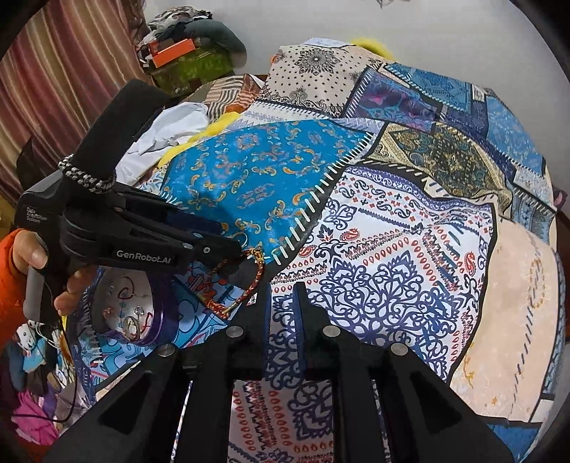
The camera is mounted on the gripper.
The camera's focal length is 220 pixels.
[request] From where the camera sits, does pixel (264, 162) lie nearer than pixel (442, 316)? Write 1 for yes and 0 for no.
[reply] 0
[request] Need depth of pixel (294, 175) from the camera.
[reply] roughly 9.0 inches
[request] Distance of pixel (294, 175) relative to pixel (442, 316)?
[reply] roughly 7.5 inches
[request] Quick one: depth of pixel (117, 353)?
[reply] roughly 6.3 inches
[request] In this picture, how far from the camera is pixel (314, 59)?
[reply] roughly 15.1 inches
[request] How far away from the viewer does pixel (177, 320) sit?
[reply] roughly 6.9 inches
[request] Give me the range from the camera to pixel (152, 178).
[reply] roughly 11.2 inches
